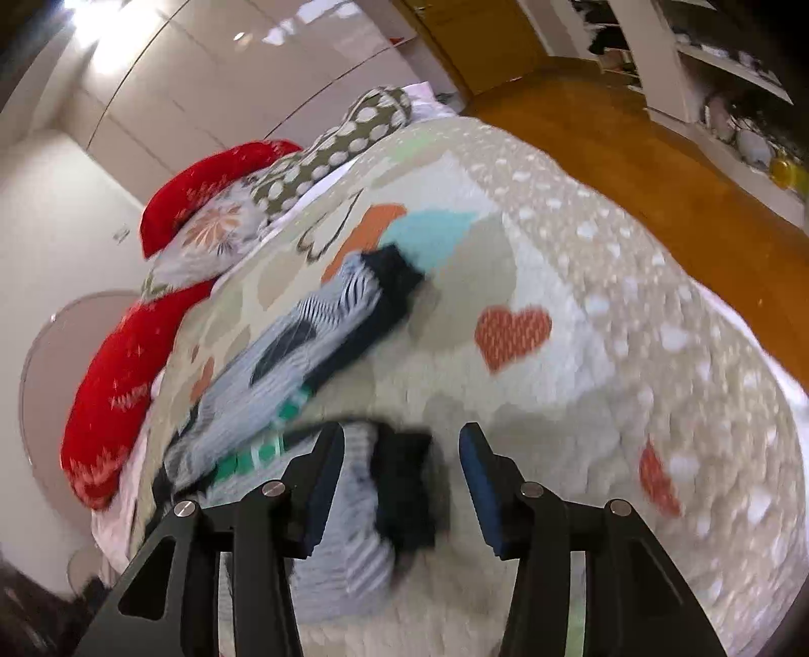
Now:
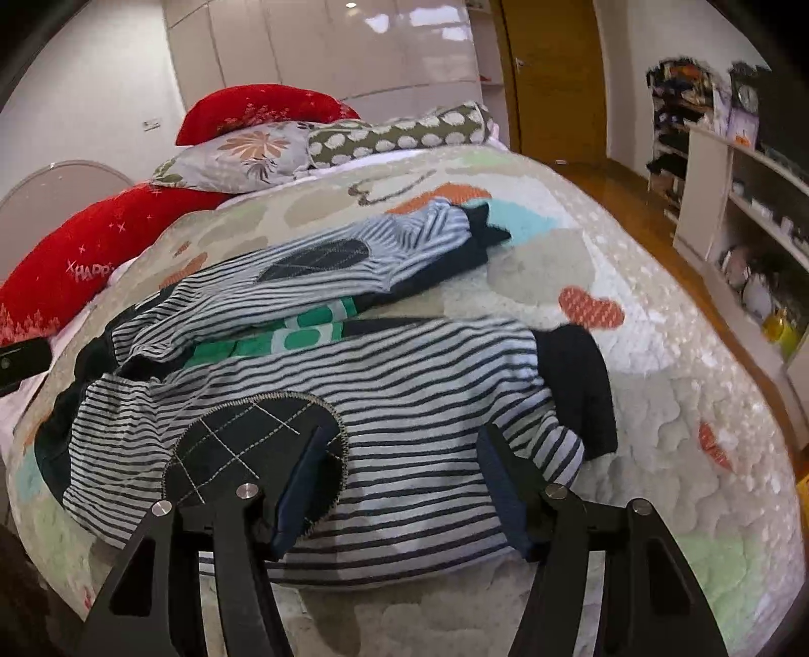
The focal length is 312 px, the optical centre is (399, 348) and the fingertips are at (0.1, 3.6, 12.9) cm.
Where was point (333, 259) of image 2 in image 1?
[295, 345]
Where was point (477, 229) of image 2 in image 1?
[387, 282]
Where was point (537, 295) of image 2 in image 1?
[456, 334]
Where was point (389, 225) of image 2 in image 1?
[321, 300]
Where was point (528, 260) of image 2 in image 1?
[447, 286]
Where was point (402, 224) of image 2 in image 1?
[329, 297]
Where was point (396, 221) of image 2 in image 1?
[325, 295]
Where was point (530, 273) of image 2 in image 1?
[450, 305]
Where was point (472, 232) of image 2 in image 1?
[383, 288]
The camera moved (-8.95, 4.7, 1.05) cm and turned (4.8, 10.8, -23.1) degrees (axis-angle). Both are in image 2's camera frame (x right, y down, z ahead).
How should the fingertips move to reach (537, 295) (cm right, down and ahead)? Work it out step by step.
In image 1: (456, 334)
Lens distortion: too large to triangulate
Depth ≈ 17.7 cm
Right of the camera ≈ 8.5 cm
Down from the camera ≈ -3.3 cm
Offset = (right, down, depth) − fingertips = (8.5, -3.3, 17.7) − (0.1, 3.6, 12.9) = (8.4, -6.9, 4.8) cm
If I closed now, would that point be between the fingertips? no
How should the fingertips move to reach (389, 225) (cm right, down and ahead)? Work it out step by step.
In image 1: (321, 300)
Lens distortion: small
With the camera's turn undone = (321, 300) rotated by (-4.8, -10.8, 23.1) degrees = (280, 284)
Parallax in x = 280 − 389 = -109 px
Pixels from centre = 280 − 399 = -119 px
Depth = (focal length × move right − pixels from centre × move ahead) / parallax = (312 × (-8.95) − (-119) × 1.05) / (-109) = (-2792.4 − (-124.95)) / (-109) = -2667.45 / (-109) = 24.5 cm
Right of the camera ≈ -0.8 cm
Down from the camera ≈ -10.2 cm
Offset = (right, down, depth) − fingertips = (-0.8, -10.2, 24.5) − (0.1, 3.6, 12.9) = (-0.9, -13.8, 11.6) cm
If I closed now, would that point be between the fingertips? no
